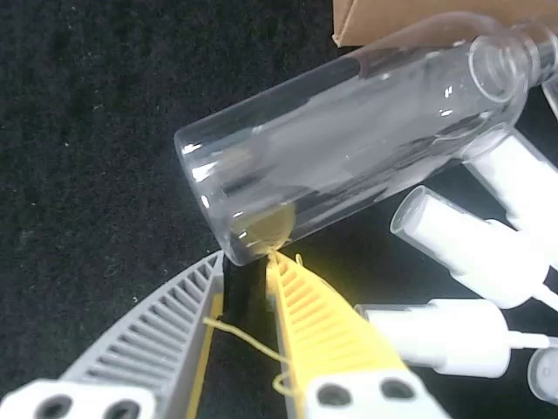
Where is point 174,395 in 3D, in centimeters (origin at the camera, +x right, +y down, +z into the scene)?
(-1.8, 3.8, 7.8)

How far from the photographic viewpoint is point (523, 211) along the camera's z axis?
4.80 inches

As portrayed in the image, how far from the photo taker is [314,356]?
0.281 feet

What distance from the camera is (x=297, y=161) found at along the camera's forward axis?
101mm

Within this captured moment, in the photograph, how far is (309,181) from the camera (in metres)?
0.103

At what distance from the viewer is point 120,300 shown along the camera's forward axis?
0.445 feet

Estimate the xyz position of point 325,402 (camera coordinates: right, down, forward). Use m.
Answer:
(0.011, 0.037, 0.075)

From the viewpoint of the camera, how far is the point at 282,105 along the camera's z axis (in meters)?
0.104

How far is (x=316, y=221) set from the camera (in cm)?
11.4

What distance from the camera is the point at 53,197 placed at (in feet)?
0.453

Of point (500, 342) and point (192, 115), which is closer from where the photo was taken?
point (500, 342)

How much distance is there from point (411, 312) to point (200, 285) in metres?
0.063

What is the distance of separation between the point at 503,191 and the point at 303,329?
7.9 cm

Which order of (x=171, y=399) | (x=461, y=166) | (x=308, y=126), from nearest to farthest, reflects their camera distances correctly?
(x=171, y=399) < (x=308, y=126) < (x=461, y=166)

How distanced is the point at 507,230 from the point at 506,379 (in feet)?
0.172

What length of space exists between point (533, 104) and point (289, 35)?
88 millimetres

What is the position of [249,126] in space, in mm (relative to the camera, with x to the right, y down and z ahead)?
(-5, -20, 102)

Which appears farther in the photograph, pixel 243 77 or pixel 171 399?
pixel 243 77

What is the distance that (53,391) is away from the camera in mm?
71

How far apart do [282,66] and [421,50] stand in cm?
5.1

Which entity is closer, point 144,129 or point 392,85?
point 392,85

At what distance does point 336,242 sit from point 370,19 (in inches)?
2.91

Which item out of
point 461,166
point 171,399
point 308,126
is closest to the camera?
point 171,399
